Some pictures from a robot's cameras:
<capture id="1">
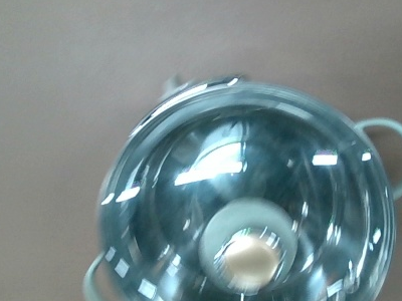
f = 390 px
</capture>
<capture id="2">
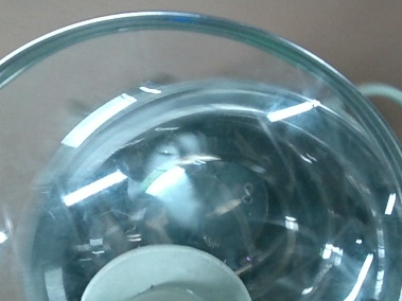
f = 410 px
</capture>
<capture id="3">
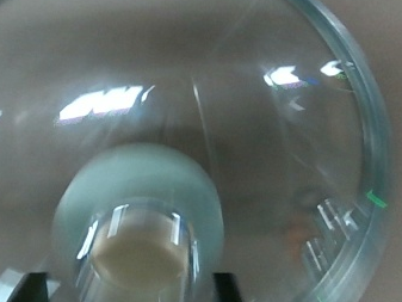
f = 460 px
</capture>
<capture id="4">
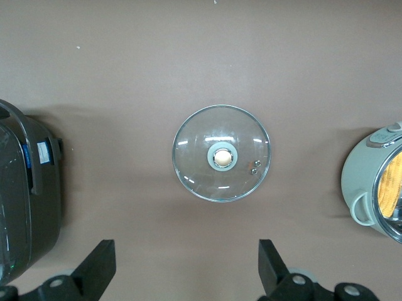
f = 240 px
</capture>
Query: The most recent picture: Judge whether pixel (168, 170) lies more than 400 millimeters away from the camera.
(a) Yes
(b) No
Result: (a) Yes
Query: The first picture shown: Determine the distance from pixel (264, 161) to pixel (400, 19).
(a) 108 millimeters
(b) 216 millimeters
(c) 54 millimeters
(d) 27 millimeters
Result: (b) 216 millimeters
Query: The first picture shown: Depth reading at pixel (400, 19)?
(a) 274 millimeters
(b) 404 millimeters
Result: (b) 404 millimeters
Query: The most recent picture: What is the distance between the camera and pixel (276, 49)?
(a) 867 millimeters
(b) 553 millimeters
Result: (b) 553 millimeters
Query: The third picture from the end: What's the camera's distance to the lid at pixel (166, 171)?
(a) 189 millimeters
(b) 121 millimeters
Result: (a) 189 millimeters
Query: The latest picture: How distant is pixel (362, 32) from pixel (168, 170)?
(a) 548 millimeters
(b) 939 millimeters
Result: (a) 548 millimeters
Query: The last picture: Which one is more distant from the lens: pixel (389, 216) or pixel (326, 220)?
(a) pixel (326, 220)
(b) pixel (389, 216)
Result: (a) pixel (326, 220)
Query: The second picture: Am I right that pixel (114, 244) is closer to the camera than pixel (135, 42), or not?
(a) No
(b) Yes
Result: (b) Yes
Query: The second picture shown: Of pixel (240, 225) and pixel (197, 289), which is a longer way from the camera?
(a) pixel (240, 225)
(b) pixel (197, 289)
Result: (a) pixel (240, 225)
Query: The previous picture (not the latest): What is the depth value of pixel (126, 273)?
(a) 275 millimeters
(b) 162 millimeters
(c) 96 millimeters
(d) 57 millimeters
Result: (b) 162 millimeters
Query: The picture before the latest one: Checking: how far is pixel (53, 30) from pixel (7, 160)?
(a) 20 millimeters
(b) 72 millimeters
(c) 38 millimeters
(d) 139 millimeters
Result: (b) 72 millimeters
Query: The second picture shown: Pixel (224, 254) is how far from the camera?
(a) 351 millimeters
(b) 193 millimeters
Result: (b) 193 millimeters
